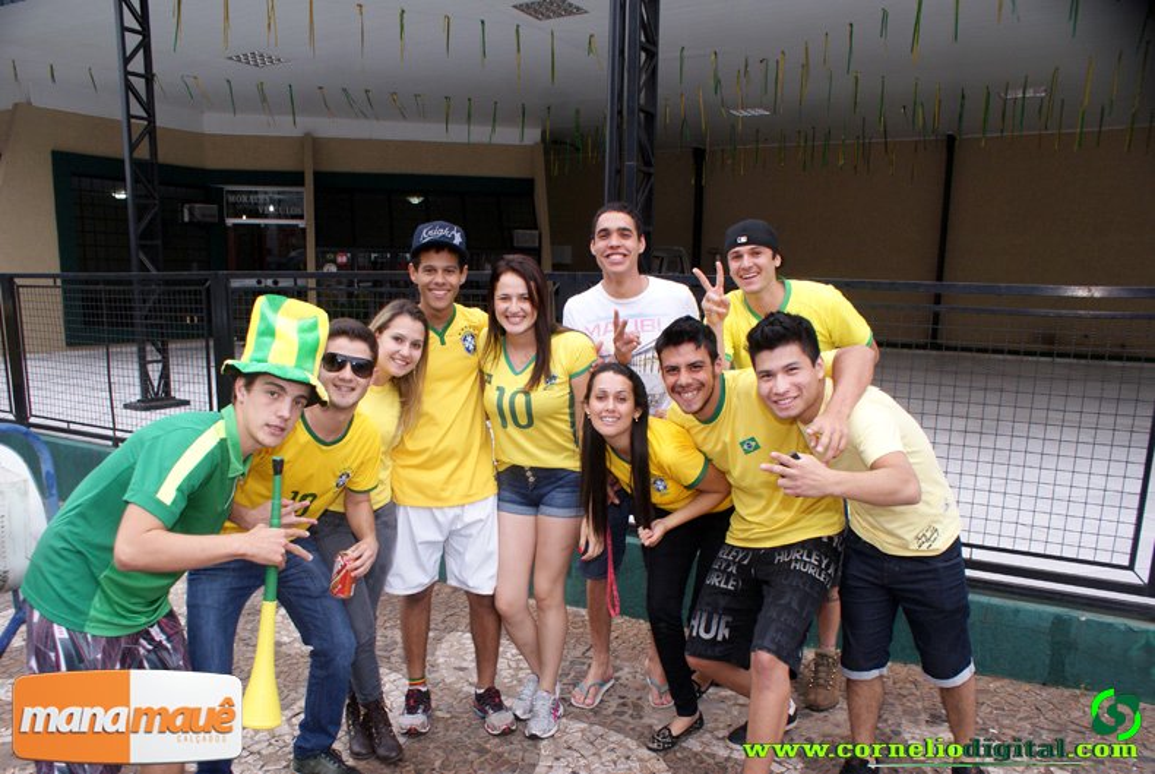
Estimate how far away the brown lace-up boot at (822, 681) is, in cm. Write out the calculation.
Opposite edges: (824, 651), (820, 712)
Actual size ≈ 23.3 cm
Size in pixels = √((824 - 820)² + (712 - 651)²) = 61 px
Focal length ≈ 870 px
Distance = focal length × actual size / size in pixels = 870 × 23.3 / 61 = 332.3 cm
